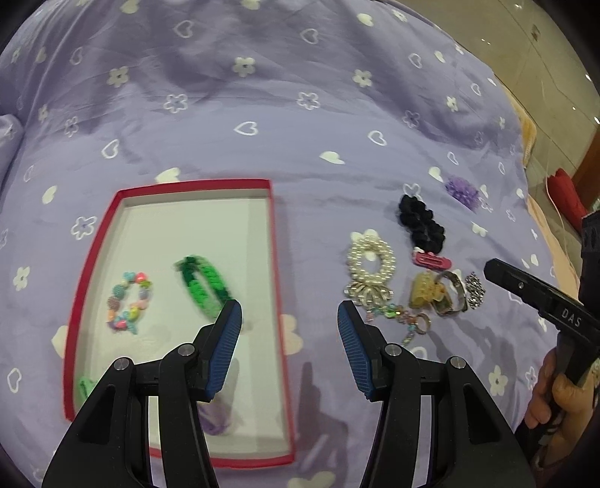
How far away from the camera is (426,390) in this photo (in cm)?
5.8

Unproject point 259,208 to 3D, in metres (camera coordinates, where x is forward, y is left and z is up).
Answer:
(0.276, 0.036, 0.047)

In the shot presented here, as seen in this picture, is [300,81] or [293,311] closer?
[293,311]

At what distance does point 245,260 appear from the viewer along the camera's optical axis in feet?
0.77

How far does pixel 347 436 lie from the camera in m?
0.14

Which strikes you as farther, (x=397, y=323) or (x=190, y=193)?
(x=190, y=193)

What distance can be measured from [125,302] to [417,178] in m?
0.47

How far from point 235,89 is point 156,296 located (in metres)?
0.36

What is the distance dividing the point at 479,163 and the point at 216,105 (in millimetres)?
659

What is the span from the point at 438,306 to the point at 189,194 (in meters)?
0.33

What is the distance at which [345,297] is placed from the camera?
0.737 ft

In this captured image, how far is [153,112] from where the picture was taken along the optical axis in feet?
0.98

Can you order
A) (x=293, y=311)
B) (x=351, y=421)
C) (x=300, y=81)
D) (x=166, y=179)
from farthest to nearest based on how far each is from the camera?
(x=300, y=81) → (x=166, y=179) → (x=293, y=311) → (x=351, y=421)

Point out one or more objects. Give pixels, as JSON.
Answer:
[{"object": "red-rimmed tray", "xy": [275, 240]}, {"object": "purple tie", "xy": [213, 420]}, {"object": "colourful bead bracelet", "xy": [129, 302]}, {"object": "green bow", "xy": [84, 386]}, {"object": "green braided band", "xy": [202, 287]}, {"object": "pearl bracelet", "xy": [371, 257]}]

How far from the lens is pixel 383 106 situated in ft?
1.34

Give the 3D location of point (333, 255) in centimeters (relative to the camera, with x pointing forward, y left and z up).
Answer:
(25.1, -4.8, -0.8)

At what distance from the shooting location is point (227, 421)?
14.5 cm

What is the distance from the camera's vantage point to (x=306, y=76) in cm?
36.2
